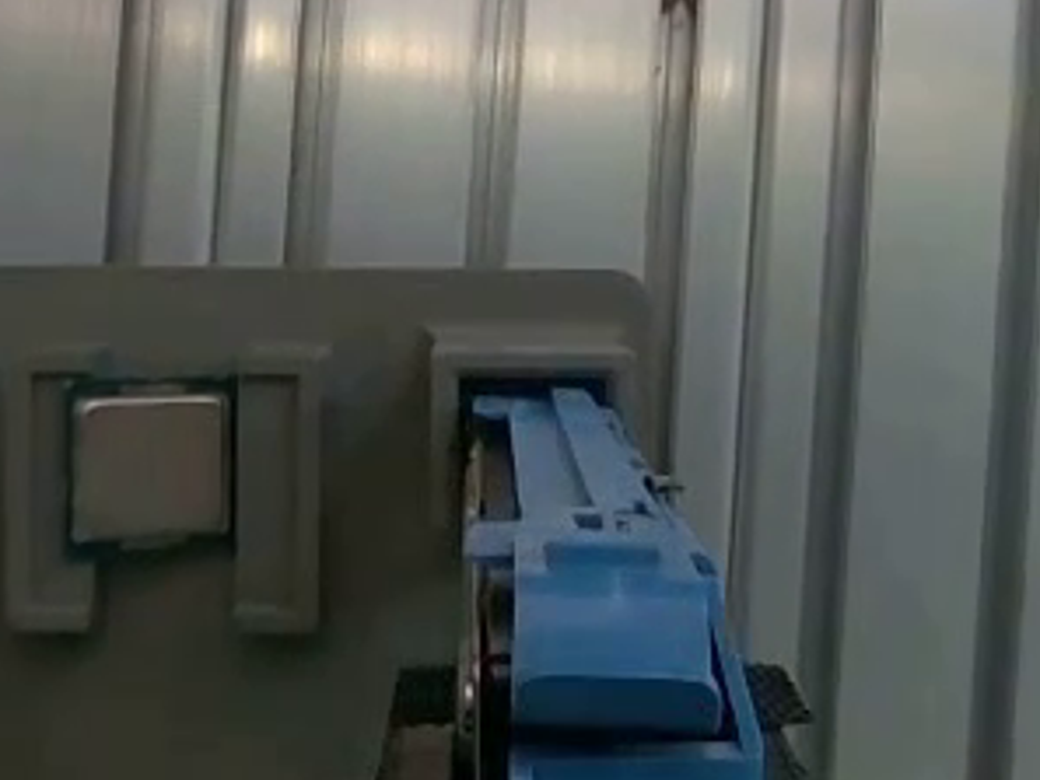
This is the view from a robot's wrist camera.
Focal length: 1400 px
Input: Does the small square processor chip at [145, 463] need moving right or left to be centred horizontally in the frame?
Output: right
Input: Is the small square processor chip at [145, 463] too wide for a parallel gripper with a 0.056 m stroke? Return a boolean.
Output: false
